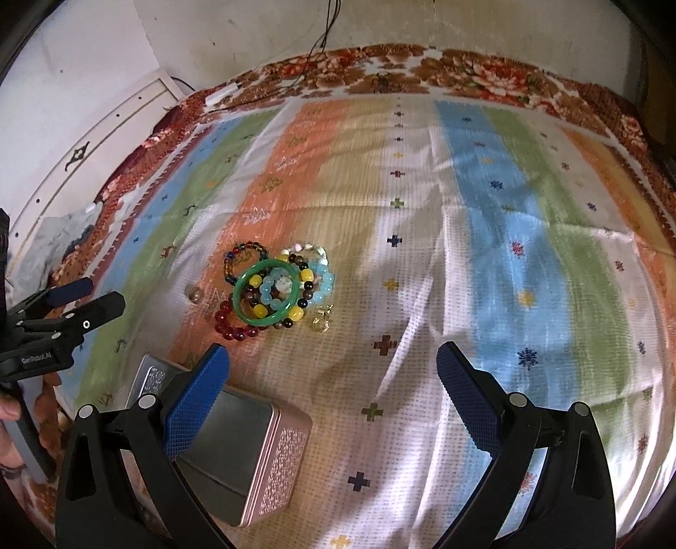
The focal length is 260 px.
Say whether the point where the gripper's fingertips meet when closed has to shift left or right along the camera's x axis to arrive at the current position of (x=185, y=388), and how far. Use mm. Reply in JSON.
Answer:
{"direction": "left", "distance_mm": 54}

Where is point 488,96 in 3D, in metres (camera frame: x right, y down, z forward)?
(0.400, -0.475, 0.475)

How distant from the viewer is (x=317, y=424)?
7.33 inches

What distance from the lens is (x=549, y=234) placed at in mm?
235

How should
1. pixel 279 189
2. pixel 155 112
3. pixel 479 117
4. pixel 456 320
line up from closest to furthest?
pixel 456 320, pixel 279 189, pixel 479 117, pixel 155 112

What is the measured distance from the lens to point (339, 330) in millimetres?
233

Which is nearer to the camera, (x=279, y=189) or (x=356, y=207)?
(x=356, y=207)

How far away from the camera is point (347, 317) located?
237 mm

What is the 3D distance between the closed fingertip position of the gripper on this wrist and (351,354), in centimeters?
9.3

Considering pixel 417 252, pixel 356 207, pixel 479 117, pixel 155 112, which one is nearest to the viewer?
pixel 417 252

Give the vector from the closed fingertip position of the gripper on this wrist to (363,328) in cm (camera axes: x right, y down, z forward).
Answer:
(2.2, 1.0, 9.8)

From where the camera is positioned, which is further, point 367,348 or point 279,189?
point 279,189

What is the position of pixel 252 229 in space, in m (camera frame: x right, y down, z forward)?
(-0.113, -0.062, 0.330)

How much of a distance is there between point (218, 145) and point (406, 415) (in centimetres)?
65.1

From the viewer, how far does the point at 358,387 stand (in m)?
0.195

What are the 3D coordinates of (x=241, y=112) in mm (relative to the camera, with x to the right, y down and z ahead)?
(-287, -497, 632)

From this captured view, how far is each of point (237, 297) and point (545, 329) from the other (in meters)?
0.309

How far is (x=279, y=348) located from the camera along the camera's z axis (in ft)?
0.760

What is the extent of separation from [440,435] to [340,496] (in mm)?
88

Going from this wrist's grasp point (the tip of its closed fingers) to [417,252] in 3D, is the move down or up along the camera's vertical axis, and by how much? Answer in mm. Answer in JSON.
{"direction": "up", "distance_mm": 62}

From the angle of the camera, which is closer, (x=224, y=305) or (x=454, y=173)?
(x=224, y=305)

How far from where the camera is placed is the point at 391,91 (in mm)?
531

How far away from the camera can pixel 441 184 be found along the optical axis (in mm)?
305

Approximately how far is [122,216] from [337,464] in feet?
2.220

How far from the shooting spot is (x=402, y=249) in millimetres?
266

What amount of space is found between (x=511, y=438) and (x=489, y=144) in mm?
460

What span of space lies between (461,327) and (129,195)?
0.801m
